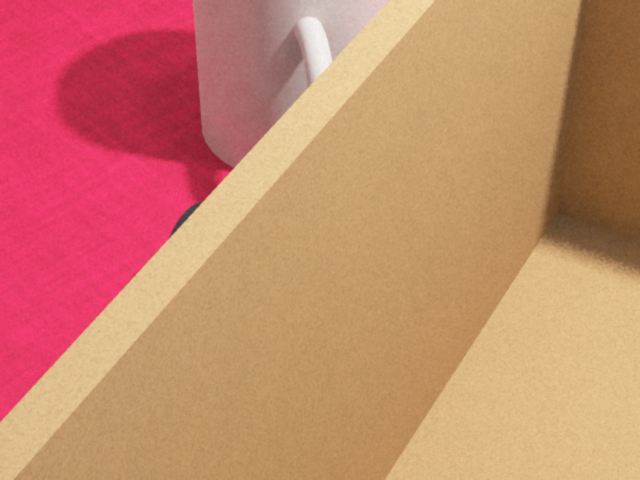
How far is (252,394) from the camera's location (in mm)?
341

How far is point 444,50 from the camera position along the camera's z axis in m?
0.382

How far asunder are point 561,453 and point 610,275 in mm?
86

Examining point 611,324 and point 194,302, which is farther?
point 611,324

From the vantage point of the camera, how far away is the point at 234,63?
547 mm

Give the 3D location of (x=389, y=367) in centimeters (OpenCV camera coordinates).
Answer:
(2.0, 3.7, 43.0)

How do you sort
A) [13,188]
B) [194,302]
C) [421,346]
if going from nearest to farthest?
[194,302] → [421,346] → [13,188]

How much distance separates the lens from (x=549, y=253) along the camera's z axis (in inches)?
21.30

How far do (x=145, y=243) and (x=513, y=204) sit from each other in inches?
5.55

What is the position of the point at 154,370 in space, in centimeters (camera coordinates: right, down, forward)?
(-3.2, 2.5, 29.0)

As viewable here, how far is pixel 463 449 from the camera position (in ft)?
1.554

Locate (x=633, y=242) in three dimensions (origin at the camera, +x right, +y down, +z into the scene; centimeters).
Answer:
(11.5, 0.1, 54.5)

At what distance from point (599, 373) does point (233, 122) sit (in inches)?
6.68

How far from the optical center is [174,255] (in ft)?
0.972

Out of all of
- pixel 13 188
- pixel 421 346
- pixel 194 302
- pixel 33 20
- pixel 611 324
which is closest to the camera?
pixel 194 302

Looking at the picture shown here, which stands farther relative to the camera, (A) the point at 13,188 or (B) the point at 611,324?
(A) the point at 13,188

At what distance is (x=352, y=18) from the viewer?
535mm

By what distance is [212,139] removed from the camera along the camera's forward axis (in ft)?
1.919

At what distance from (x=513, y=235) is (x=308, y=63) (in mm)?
92

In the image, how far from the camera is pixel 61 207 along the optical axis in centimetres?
56.5

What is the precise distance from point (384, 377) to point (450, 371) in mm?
69

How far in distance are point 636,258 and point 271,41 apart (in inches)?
6.04
